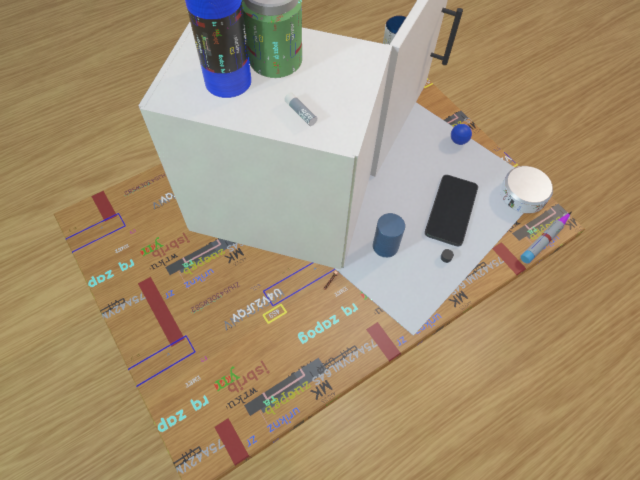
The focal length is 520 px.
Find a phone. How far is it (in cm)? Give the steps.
Position in the image: (451, 210)
Edge pixels: (433, 204), (470, 216)
Size in pixels = √((470 - 433)² + (216 - 204)²) = 39 px
Physical size ≈ 6.8 cm
Depth = focal length · physical size / size in pixels = 520 · 6.8 / 39 = 90.7 cm
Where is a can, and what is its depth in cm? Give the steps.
Position in the image: (526, 189)
Edge pixels: (506, 175), (546, 203)
Size in pixels = √((546 - 506)² + (203 - 175)²) = 49 px
Physical size ≈ 8.4 cm
Depth = focal length · physical size / size in pixels = 520 · 8.4 / 49 = 89.1 cm
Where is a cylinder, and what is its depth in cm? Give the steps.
Position in the image: (388, 235)
Edge pixels: (375, 231), (401, 239)
Size in pixels = √((401 - 375)² + (239 - 231)²) = 27 px
Physical size ≈ 4.3 cm
Depth = focal length · physical size / size in pixels = 520 · 4.3 / 27 = 82.8 cm
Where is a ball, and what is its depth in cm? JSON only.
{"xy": [461, 134], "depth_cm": 97.0}
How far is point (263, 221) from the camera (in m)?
0.797
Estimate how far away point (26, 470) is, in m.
1.416
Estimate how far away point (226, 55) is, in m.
0.593
